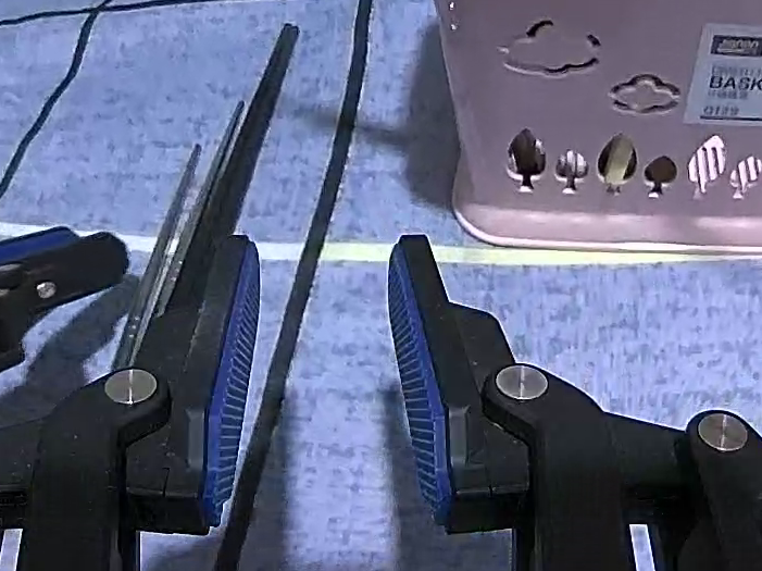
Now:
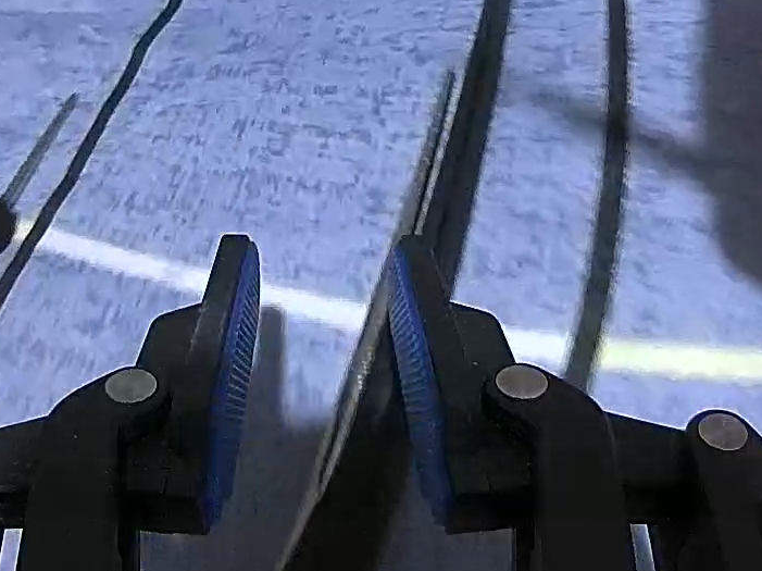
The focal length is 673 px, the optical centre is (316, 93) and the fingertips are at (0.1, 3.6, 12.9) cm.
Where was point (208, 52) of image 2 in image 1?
[92, 105]
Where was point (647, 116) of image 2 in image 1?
[368, 115]
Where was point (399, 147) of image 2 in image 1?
[208, 149]
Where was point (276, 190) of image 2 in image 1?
[132, 182]
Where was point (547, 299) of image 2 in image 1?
[291, 224]
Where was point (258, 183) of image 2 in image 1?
[121, 179]
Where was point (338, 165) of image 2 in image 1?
[171, 163]
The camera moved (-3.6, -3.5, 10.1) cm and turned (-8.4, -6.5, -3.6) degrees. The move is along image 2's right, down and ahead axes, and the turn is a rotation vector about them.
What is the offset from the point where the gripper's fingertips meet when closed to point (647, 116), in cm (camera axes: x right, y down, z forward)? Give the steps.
Match in image 1: (368, 115)
Lens distortion: too large to triangulate
Depth: about 16.3 cm
Right of the camera: about 8.8 cm
Down from the camera: about 0.6 cm
Offset = (right, down, depth) - fingertips = (8.8, 0.6, 16.3) - (0.1, 3.6, 12.9) = (8.7, -3.0, 3.4) cm
If I closed now, would that point be between the fingertips? no
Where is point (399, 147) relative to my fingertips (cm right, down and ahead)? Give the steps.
Match in image 1: (208, 149)
Lens distortion: small
Without the rotation = (208, 149) rotated by (8.4, 6.5, 3.6) degrees = (285, 46)
Disparity in x = 285 - 399 = -114 px
Pixels from centre = 285 - 316 = -31 px
Depth = (focal length * move right - pixels from centre * move ahead) / disparity = (673 * (-3.6) - (-31) * 10.1) / (-114) = (-2422.8 - (-313.1)) / (-114) = -2109.7 / (-114) = 18.5 cm
Right of the camera = (x - centre x) * depth / focal length = (399 - 316) * 18.5 / 673 = 2.3 cm
Down from the camera = (y - centre y) * depth / focal length = (147 - 93) * 18.5 / 673 = 1.5 cm
Offset = (right, down, depth) - fingertips = (2.3, 1.5, 18.5) - (0.1, 3.6, 12.9) = (2.2, -2.1, 5.6) cm
If I closed now, would that point be between the fingertips? no
